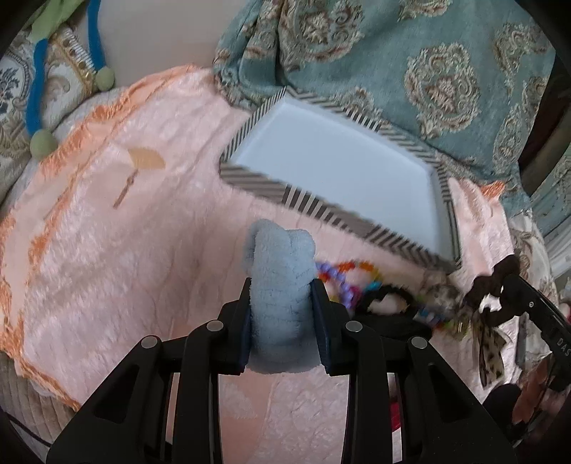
Quick check: width of the pale blue scrunchie seen at (278, 256) in centimeters?
2.8cm
The pale blue scrunchie seen at (278, 256) — depth in centimeters?
10.2cm
